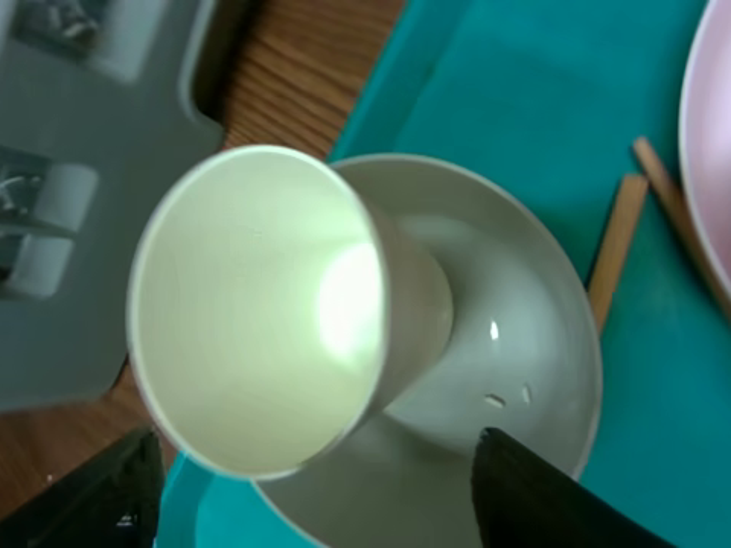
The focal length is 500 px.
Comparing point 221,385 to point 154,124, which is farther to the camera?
point 154,124

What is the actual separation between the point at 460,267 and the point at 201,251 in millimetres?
91

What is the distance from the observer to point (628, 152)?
0.166 metres

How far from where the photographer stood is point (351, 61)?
206 mm

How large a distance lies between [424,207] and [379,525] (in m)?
0.102

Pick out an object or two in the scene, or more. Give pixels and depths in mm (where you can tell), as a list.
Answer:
- white bowl (520, 350): 174 mm
- cup (252, 305)

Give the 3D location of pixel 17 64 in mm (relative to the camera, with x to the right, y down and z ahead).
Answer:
(-112, -67, 147)

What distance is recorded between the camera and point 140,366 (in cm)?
12.2

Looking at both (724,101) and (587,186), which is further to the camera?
(587,186)

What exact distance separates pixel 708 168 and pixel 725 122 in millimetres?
13

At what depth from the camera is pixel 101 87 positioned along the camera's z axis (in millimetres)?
173

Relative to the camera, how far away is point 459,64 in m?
0.186

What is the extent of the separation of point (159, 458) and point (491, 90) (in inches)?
6.30

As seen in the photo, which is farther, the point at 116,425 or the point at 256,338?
the point at 116,425

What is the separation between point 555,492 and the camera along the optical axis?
7.0 centimetres

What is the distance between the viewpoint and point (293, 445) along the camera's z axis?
117 mm

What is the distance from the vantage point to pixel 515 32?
0.179m

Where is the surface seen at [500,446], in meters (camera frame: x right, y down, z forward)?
(0.023, 0.029, 0.086)
